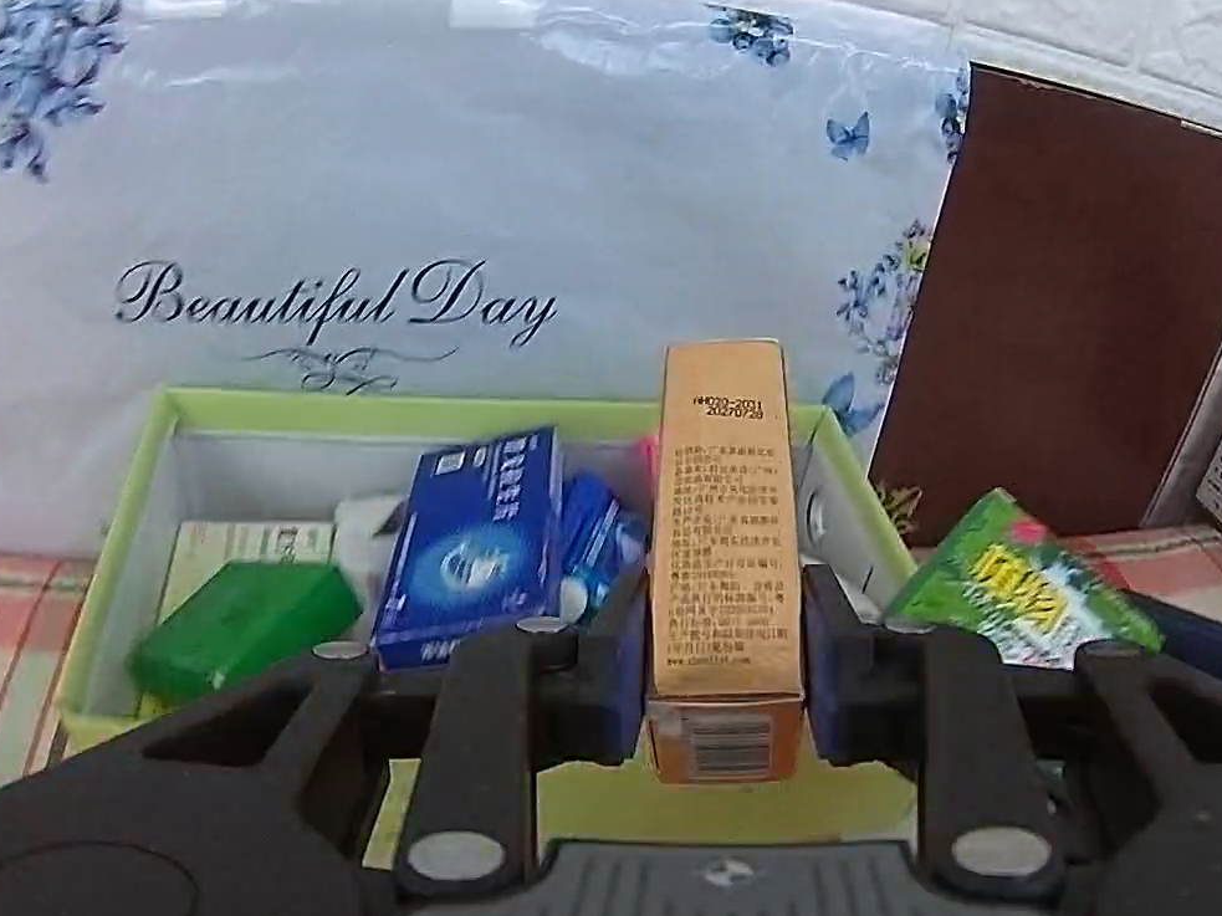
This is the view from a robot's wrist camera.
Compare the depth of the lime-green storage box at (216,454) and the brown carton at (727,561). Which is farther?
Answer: the lime-green storage box
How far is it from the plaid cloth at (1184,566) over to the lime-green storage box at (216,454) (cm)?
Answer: 49.9 centimeters
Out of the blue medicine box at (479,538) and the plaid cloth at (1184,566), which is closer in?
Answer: the blue medicine box
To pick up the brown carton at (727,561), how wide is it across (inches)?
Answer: 0.9 inches
